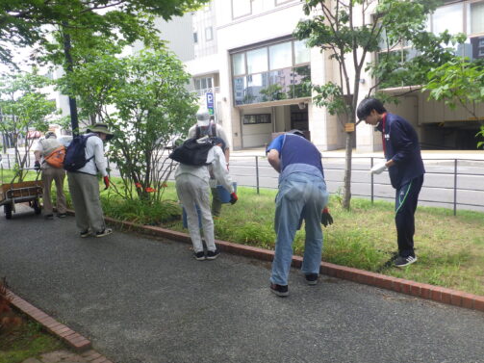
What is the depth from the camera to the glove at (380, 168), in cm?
415.0
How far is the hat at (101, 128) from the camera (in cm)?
645.0
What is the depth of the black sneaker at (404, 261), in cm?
414.3
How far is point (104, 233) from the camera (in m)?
6.381
